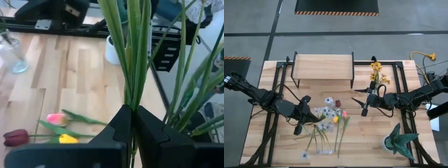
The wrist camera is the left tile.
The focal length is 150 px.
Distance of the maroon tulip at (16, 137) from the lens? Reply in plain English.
Looking through the camera, the maroon tulip at (16, 137) is about 34.9 centimeters away.
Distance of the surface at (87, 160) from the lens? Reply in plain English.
Looking through the camera, the surface at (87, 160) is about 3.6 centimeters away.
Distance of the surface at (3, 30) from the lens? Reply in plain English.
Looking through the camera, the surface at (3, 30) is about 41.1 centimeters away.
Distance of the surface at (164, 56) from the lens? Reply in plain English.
Looking through the camera, the surface at (164, 56) is about 81.1 centimeters away.
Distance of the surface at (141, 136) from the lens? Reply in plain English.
Looking through the camera, the surface at (141, 136) is about 8.1 centimeters away.
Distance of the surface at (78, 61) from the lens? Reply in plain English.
Looking through the camera, the surface at (78, 61) is about 57.7 centimeters away.
